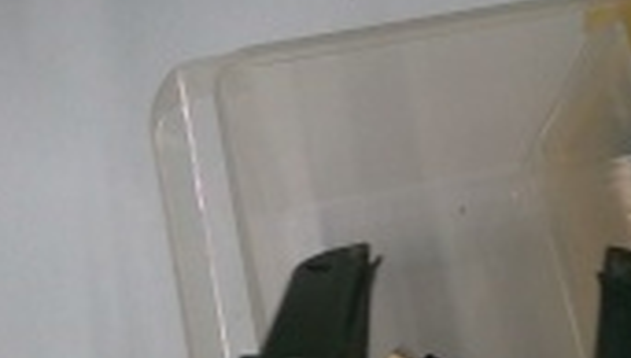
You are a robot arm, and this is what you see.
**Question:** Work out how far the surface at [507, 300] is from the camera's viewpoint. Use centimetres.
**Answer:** It's 21.9cm away.

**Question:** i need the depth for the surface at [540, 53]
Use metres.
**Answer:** It's roughly 0.144m from the lens.

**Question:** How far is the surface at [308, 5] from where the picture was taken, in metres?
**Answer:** 0.252m from the camera.

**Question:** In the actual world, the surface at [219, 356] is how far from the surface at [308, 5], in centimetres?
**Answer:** The distance is about 16.9cm.

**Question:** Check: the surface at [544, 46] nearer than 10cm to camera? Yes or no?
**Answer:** No

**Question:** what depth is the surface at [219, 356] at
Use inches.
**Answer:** About 4.0in from the camera.

